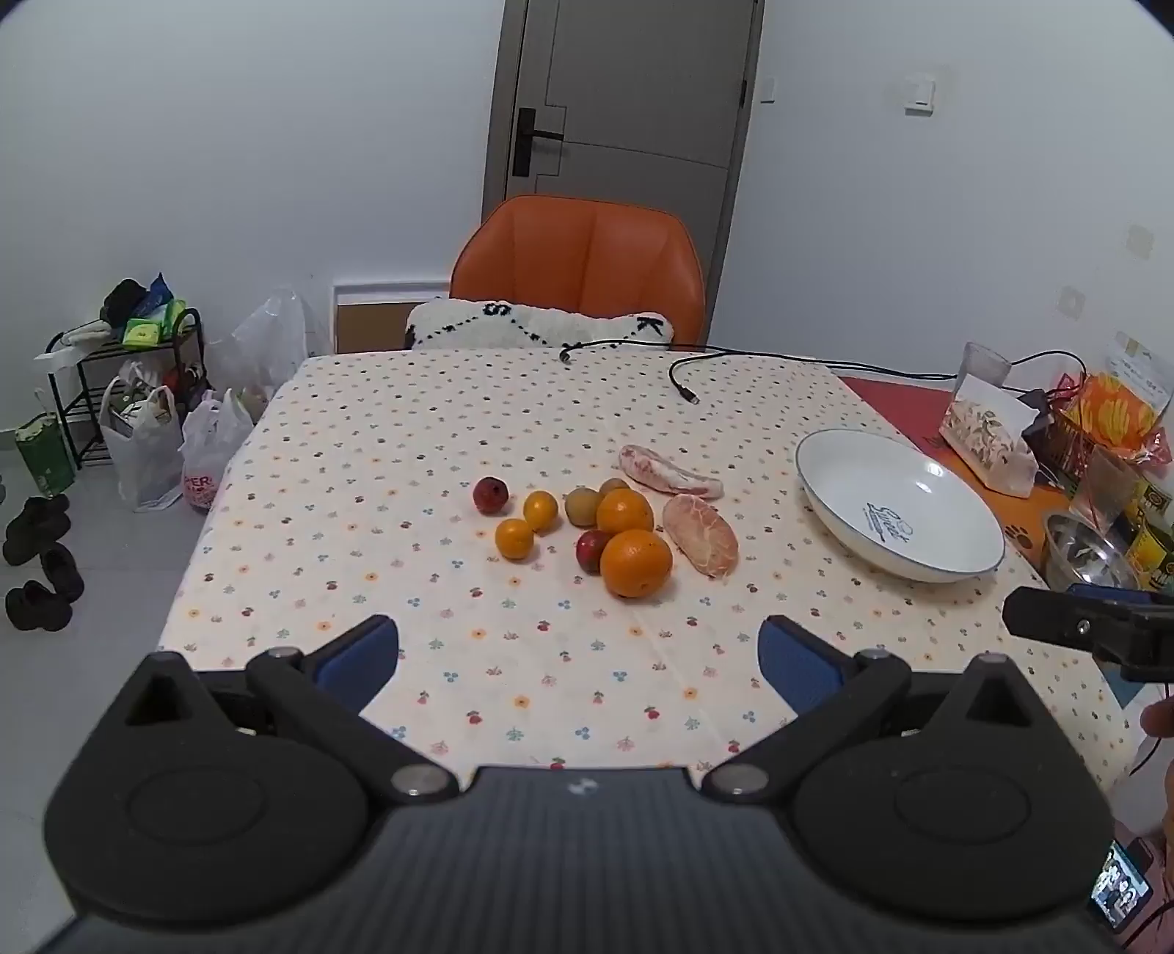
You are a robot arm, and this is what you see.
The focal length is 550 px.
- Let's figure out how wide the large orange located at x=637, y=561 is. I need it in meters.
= 0.042
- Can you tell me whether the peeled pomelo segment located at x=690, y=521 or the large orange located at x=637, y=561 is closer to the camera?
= large orange
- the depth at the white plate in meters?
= 0.436
